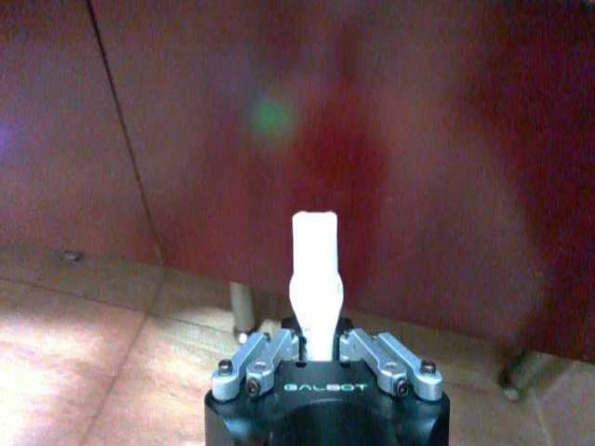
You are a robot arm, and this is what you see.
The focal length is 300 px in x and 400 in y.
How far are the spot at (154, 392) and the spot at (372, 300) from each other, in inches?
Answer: 18.3 inches
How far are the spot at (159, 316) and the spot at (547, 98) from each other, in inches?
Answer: 29.9 inches
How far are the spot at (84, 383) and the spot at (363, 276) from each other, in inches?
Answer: 23.4 inches
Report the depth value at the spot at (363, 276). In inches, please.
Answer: 18.5 inches
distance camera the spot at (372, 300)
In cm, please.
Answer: 49.6 centimeters
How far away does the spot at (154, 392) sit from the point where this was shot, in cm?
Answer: 61.8 centimeters
